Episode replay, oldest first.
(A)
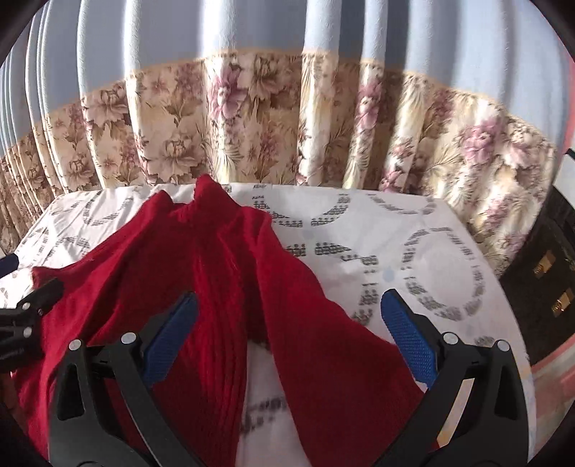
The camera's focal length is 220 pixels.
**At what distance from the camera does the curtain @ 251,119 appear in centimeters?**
around 45.0 cm

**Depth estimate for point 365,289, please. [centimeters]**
around 23.5 cm

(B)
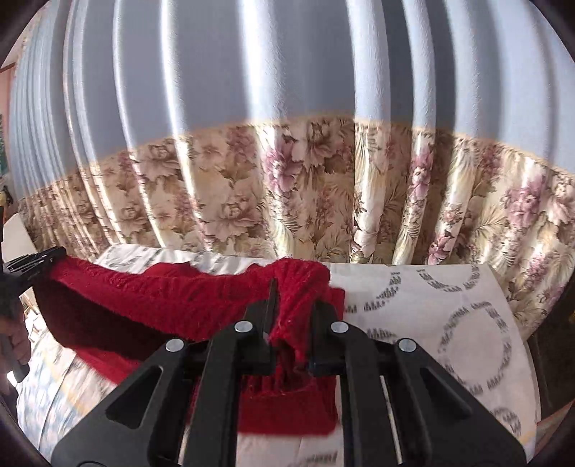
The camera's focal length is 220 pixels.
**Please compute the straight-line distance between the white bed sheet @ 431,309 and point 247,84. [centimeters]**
around 57.7 cm

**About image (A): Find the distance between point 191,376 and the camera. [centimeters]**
around 14.4 cm

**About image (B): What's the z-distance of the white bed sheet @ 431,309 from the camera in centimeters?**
around 28.9 cm

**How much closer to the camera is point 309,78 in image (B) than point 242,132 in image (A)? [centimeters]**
7.0 cm

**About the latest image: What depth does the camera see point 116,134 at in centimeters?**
around 52.8 cm

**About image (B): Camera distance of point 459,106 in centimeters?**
around 29.2 cm

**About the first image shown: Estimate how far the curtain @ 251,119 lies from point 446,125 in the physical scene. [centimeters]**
around 48.2 cm

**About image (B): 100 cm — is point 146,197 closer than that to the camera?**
yes

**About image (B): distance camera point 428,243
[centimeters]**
around 49.9 cm

